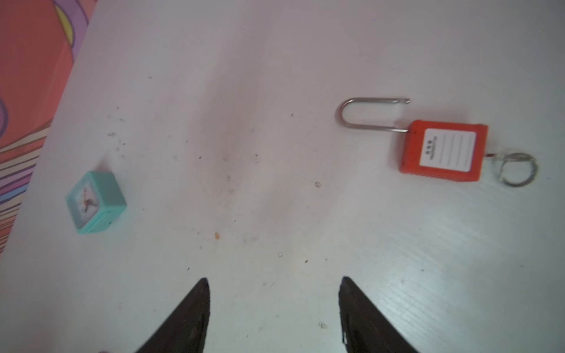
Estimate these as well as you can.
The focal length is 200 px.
Next: pixel 374,108 or pixel 167,92, which is closer to the camera? Answer in JSON.
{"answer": "pixel 374,108"}

Say which is nearer to the lens: the teal clock at 94,202 or pixel 419,290. Answer in JSON.
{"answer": "pixel 419,290"}

I need to know if pixel 325,149 is closer than 50 cm to the camera. Answer in JSON.
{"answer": true}

Give me the range from the camera to pixel 367,83. In centimeters, please. Answer in JSON.
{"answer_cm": 18.6}

